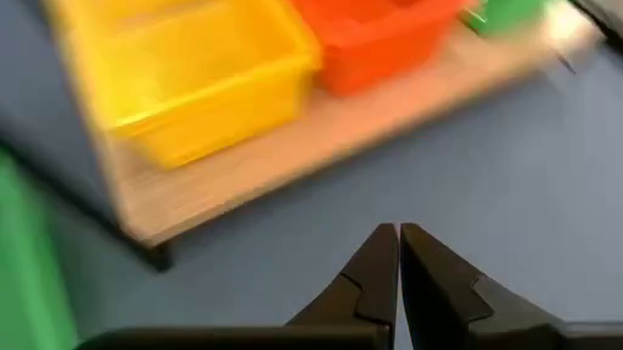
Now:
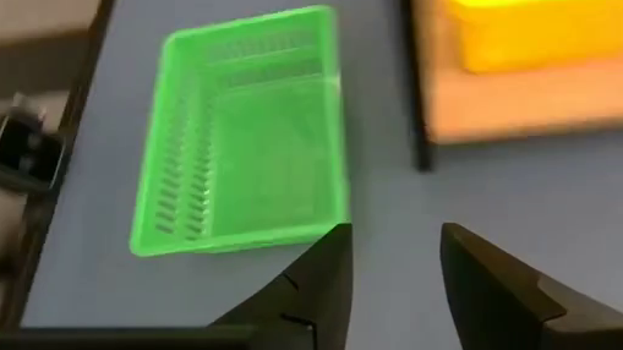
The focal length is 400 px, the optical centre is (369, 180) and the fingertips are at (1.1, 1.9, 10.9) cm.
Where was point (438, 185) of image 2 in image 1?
[181, 279]
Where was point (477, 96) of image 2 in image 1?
[179, 187]
